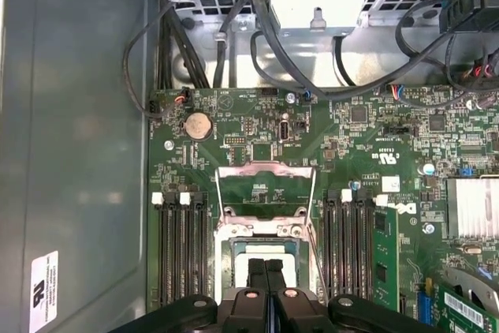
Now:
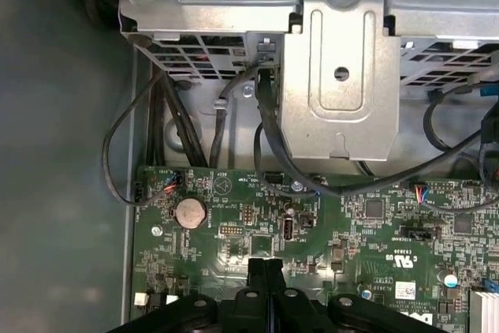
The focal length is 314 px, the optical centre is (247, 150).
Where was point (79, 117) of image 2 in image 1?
[105, 19]
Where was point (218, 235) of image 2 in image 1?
[223, 145]
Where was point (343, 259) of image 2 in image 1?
[334, 159]
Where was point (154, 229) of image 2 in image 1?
[166, 143]
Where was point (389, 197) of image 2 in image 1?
[371, 104]
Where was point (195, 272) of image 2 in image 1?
[204, 179]
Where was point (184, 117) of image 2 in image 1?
[190, 49]
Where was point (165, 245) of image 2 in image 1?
[177, 157]
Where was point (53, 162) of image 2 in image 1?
[88, 43]
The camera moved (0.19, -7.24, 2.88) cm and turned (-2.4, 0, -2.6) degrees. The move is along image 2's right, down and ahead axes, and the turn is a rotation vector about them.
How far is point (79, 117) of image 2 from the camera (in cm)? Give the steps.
Match in image 1: (105, 19)
Lens distortion: small
Without the rotation = (105, 19) rotated by (2.4, 0, 2.6) degrees = (109, -3)
Parallax in y = -3 - 117 = -120 px
Pixels from centre = -3 - 150 = -153 px
Depth = (focal length * move down - pixels from centre * move ahead) / parallax = (314 * (-7.24) - (-153) * 2.88) / (-120) = (-2273.36 - (-440.64)) / (-120) = -1832.72 / (-120) = 15.3 cm
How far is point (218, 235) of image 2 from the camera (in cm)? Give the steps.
Match in image 1: (223, 145)
Lens distortion: small
Without the rotation = (223, 145) rotated by (2.4, 0, 2.6) degrees = (224, 131)
Parallax in y = 131 - 235 = -104 px
Pixels from centre = 131 - 150 = -19 px
Depth = (focal length * move down - pixels from centre * move ahead) / parallax = (314 * (-7.24) - (-19) * 2.88) / (-104) = (-2273.36 - (-54.72)) / (-104) = -2218.64 / (-104) = 21.3 cm
